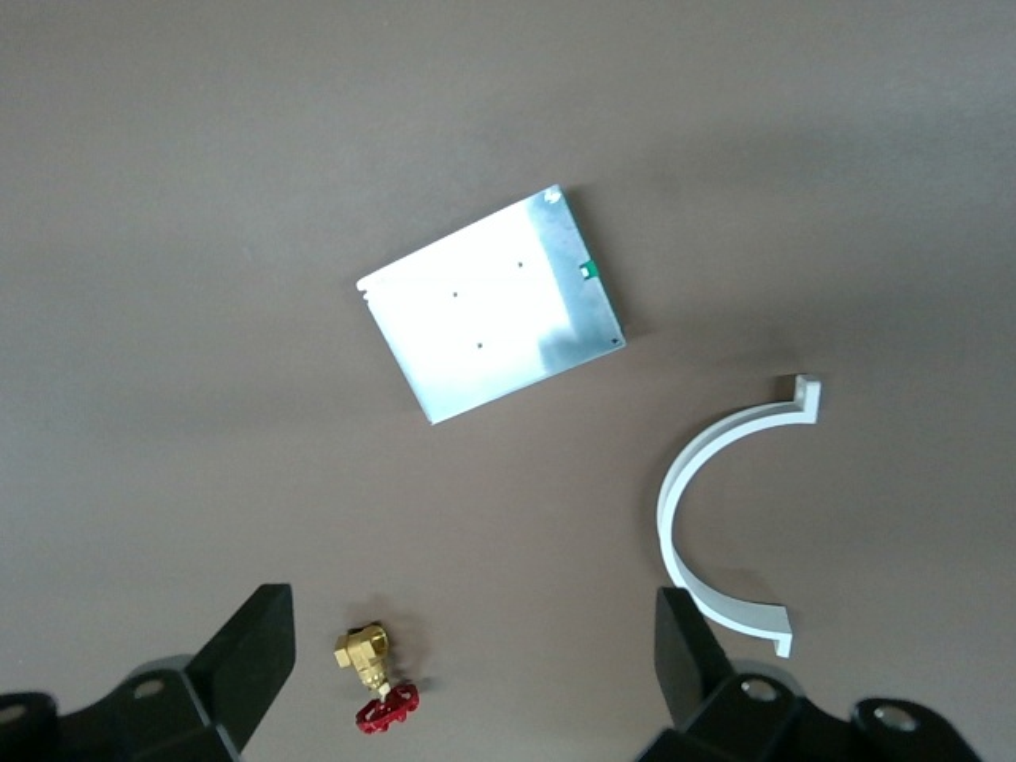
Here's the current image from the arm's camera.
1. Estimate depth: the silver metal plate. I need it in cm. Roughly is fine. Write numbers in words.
thirty-five centimetres
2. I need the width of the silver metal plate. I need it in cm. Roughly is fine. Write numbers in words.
thirteen centimetres
